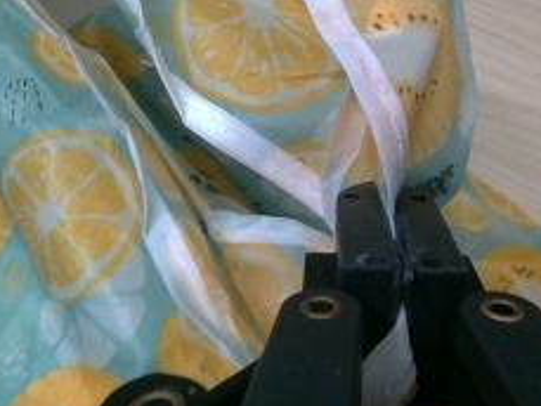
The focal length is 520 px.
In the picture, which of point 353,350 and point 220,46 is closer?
point 353,350

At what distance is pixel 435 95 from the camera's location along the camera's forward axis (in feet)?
0.397

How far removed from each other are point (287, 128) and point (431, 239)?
0.079m

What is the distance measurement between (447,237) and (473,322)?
2.1 centimetres

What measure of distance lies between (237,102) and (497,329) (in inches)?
4.65

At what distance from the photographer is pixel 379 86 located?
0.347ft

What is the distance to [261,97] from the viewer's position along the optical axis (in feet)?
0.527

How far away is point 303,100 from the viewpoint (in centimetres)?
15.0

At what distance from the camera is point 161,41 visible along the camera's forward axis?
0.584 ft

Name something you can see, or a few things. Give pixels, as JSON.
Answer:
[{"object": "ribbon handles", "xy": [367, 114]}, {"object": "bag", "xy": [41, 197]}]

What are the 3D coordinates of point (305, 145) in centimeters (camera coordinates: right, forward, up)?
(1.1, 15.1, 1.7)

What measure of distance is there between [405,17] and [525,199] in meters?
0.157

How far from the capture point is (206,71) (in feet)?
0.559

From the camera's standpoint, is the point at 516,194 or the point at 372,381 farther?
the point at 516,194

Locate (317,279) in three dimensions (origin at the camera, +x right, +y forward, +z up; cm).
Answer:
(0.8, 8.6, -1.3)

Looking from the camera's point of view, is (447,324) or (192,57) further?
(192,57)

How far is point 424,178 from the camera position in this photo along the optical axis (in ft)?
0.408

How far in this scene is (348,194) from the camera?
0.107 m
